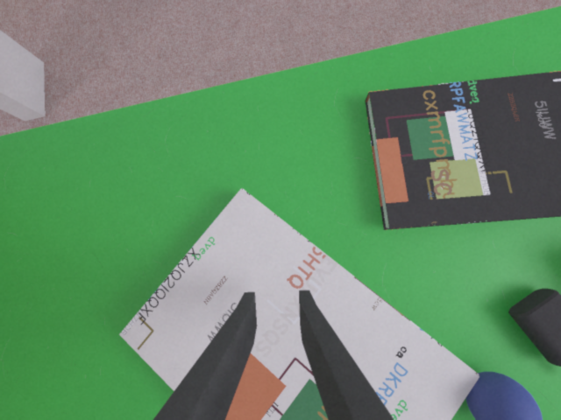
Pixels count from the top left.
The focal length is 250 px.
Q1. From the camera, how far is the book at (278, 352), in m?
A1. Roughly 0.188 m.

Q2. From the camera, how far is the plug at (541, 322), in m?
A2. Roughly 0.180 m.

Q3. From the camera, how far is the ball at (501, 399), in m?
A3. Roughly 0.160 m.

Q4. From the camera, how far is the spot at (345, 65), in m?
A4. Roughly 0.249 m.

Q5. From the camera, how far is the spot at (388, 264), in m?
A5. Roughly 0.213 m.

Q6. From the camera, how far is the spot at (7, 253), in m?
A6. Roughly 0.241 m.

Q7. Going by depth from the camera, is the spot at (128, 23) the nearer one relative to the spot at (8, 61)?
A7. Nope

